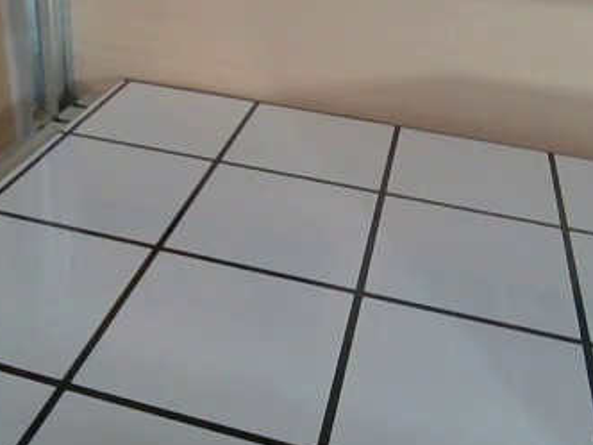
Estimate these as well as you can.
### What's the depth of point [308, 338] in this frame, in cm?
30.0 centimetres.

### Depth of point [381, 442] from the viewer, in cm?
25.6 centimetres.

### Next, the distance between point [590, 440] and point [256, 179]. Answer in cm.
22.2 centimetres.

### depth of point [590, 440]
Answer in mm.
271 millimetres.

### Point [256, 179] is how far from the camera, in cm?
41.4 centimetres.

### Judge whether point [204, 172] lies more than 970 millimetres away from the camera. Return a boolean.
False

